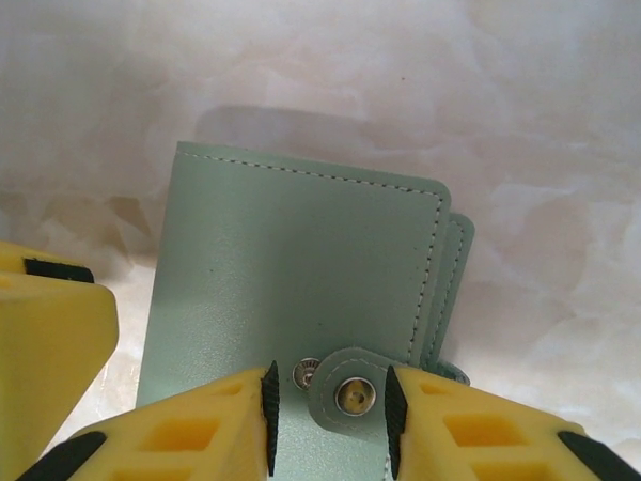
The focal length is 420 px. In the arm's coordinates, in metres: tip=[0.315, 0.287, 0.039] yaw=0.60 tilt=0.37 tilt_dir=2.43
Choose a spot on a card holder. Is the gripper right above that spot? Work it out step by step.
Card holder: at (297, 267)
Where the gripper would land: (334, 375)
Gap right in the image ≈ -0.010 m
Gap up in the image ≈ 0.025 m
Image right, in the arm's axes = (cos(yaw), sin(yaw)) = (cos(0.60), sin(0.60)) = (0.825, 0.565)
Image up, in the arm's axes = (-sin(yaw), cos(yaw)) = (-0.565, 0.825)
Move = gap right * image right + gap up * image up = -0.010 * (0.825, 0.565) + 0.025 * (-0.565, 0.825) = (-0.022, 0.015) m
Goal = tip + move = (0.315, 0.287) + (-0.022, 0.015) = (0.293, 0.302) m
Length of the move = sqrt((-0.022)^2 + 0.015^2) = 0.027 m
Lined up (within 0.02 m)? 0.027 >= 0.02, so no
